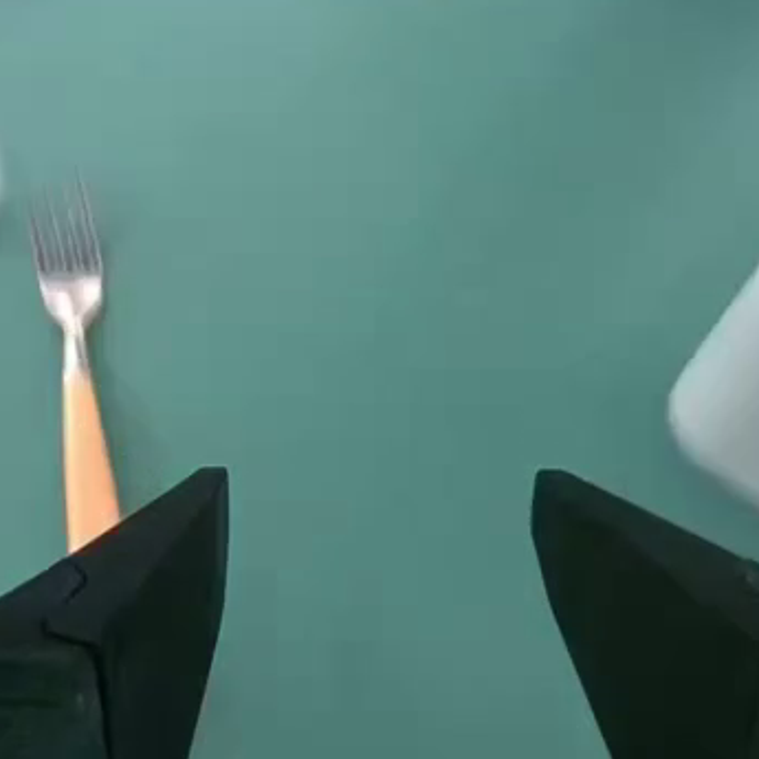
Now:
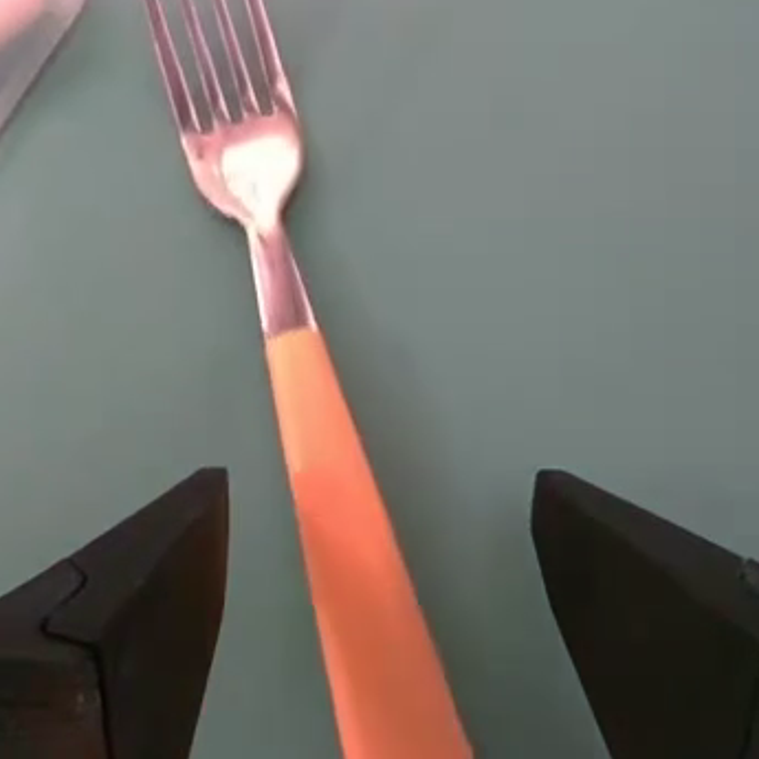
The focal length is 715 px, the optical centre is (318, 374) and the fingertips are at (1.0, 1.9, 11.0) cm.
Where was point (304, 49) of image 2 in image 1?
[114, 235]
